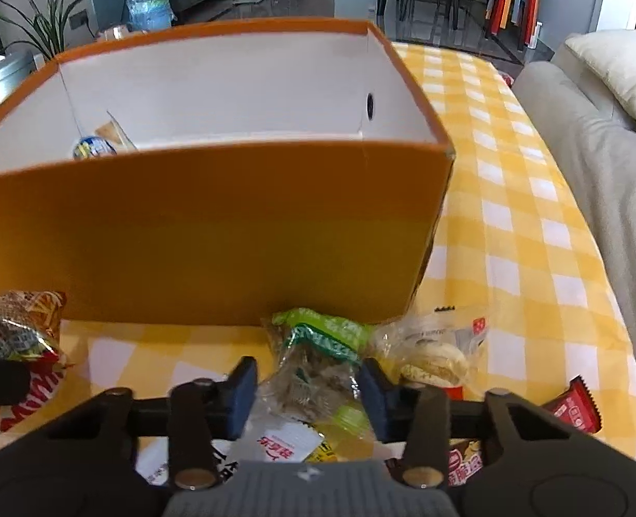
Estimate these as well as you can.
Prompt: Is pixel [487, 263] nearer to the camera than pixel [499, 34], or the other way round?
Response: Pixel [487, 263].

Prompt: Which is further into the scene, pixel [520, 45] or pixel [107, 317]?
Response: Pixel [520, 45].

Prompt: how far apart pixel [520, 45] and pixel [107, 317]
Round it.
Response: Roughly 280 centimetres.

